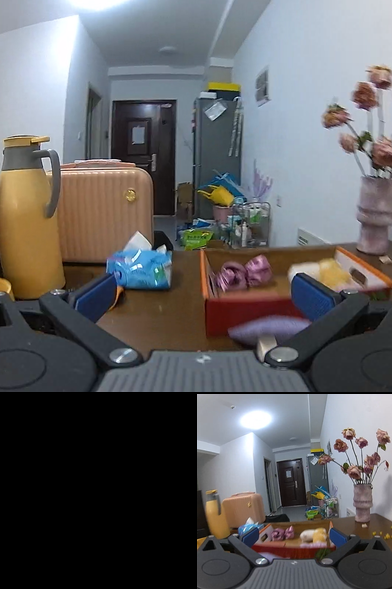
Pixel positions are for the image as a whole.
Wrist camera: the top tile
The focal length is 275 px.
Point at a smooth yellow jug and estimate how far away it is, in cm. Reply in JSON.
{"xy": [24, 224], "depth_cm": 41.9}
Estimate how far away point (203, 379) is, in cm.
4.9
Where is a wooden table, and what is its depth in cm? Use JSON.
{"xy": [162, 312], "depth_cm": 45.1}
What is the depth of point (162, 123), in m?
4.76
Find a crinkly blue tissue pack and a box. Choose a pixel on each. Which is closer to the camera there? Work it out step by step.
Crinkly blue tissue pack: at (139, 270), depth: about 52.4 cm
Box: at (245, 315), depth: about 37.3 cm
Comparison: 37.3 < 52.4
Closer to the camera: box
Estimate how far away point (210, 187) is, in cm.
308.4
